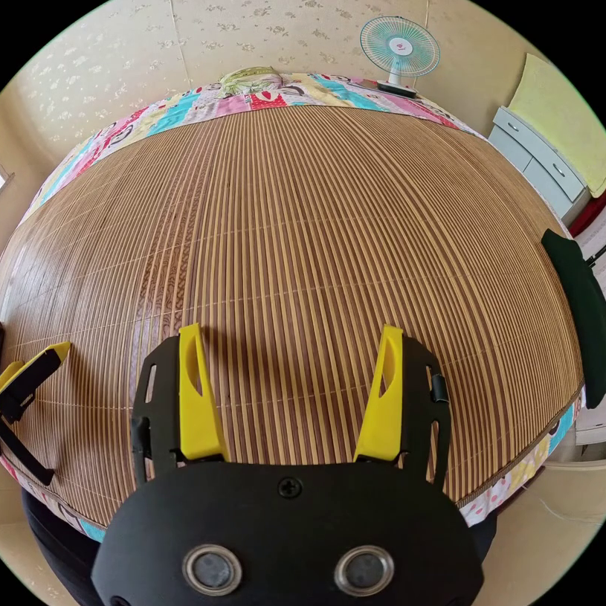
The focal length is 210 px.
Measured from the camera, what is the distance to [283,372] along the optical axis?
138 millimetres

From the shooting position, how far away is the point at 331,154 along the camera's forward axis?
0.905ft

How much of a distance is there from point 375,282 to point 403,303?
0.030 meters

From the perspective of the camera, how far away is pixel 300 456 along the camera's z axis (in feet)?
0.372

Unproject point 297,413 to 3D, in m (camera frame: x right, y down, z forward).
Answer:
(-0.003, 0.073, 0.126)

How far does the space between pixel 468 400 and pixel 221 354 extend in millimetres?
205

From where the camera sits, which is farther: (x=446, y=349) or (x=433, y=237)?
(x=433, y=237)

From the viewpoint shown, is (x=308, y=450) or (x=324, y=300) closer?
(x=308, y=450)

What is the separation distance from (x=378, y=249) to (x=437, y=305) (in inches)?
2.96

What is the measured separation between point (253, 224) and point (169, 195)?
5.85 inches

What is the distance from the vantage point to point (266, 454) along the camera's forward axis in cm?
11.3

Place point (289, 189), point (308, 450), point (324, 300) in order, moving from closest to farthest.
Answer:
point (308, 450) < point (324, 300) < point (289, 189)

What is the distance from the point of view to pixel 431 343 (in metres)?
0.151

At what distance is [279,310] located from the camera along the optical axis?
0.159m

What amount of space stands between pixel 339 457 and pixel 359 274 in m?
0.142

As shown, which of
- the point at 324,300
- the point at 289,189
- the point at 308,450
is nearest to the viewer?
the point at 308,450

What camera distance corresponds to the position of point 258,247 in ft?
0.607

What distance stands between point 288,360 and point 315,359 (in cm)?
1.9

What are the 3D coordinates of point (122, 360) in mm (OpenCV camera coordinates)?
(-157, 46, 134)

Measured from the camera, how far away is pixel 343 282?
6.77 inches

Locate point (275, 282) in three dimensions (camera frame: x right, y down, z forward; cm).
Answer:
(-2.2, -1.6, 16.9)

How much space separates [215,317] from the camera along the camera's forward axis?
0.154m

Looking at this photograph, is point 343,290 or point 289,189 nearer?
point 343,290
